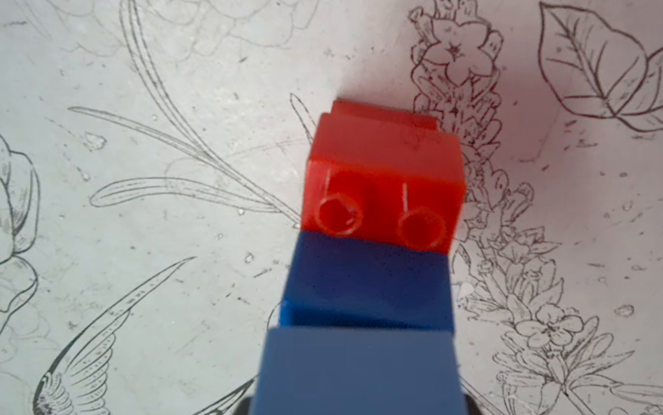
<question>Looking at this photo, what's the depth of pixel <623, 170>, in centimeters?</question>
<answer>Roughly 15.9 cm.</answer>
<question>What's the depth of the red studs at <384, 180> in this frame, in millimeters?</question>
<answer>Somewhere near 103 mm.</answer>
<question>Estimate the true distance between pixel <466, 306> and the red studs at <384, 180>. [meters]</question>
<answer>It's about 0.107 m.</answer>
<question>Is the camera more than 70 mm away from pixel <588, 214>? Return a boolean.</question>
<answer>True</answer>
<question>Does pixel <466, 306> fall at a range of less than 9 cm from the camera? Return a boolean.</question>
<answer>False</answer>
